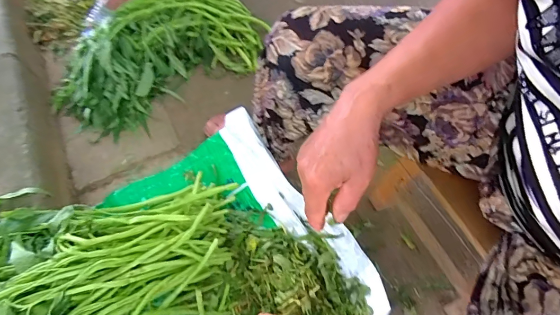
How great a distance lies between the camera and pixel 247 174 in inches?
28.70

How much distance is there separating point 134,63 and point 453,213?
2.336ft

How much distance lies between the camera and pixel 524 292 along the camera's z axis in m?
0.355

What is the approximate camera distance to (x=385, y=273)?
719 mm

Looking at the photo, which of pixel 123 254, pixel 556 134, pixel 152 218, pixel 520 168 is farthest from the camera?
pixel 152 218

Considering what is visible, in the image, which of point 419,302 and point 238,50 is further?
point 238,50

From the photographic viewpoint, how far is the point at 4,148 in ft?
2.153

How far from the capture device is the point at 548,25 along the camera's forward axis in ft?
0.775

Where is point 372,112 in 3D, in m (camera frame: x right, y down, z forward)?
(0.080, -0.040, 0.319)

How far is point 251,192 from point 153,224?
8.30 inches

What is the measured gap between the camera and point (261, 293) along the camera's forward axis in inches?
25.65

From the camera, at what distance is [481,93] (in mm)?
384

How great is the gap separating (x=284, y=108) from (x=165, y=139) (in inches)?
16.92

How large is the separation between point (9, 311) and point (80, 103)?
1.600 feet

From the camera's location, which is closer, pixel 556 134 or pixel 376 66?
pixel 556 134

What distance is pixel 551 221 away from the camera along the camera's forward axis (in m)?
0.278

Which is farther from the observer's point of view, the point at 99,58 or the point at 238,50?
the point at 238,50

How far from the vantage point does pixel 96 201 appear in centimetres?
76.0

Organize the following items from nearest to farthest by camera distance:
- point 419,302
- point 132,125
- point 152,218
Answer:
point 152,218, point 419,302, point 132,125

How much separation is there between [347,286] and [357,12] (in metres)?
0.494

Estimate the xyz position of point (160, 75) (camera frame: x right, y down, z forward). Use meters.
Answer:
(-0.302, -0.206, 0.875)

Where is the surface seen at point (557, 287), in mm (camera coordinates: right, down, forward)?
(241, 113, 337)

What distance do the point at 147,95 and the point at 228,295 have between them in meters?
0.505
